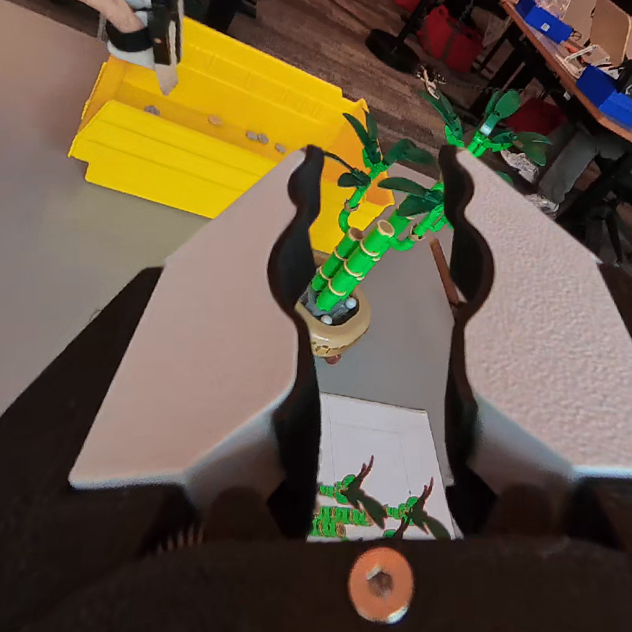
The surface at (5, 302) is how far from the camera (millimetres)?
424
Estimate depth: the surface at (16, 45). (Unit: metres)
0.583
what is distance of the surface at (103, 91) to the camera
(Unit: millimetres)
535
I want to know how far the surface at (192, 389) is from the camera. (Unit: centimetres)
8.0
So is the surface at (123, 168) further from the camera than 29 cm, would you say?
yes
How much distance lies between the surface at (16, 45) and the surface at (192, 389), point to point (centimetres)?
65.9
